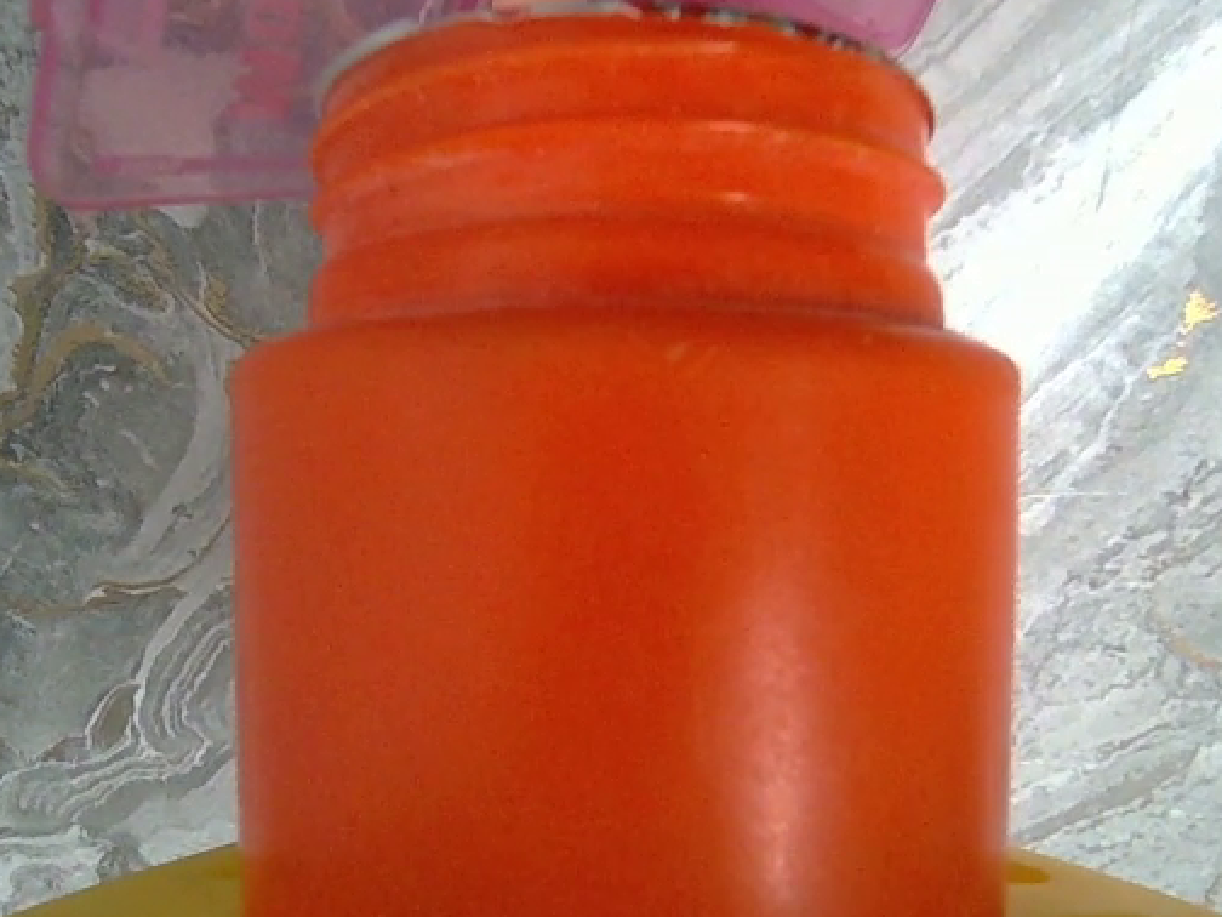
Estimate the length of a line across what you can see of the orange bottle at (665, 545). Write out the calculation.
Physical size ≈ 5.1 cm
Endpoints: (239, 547), (1017, 544)
Size in the image = √((1017 − 239)² + (547 − 544)²) = 778 px
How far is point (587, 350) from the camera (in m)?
0.05
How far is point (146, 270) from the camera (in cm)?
11.8
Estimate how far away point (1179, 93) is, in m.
0.11
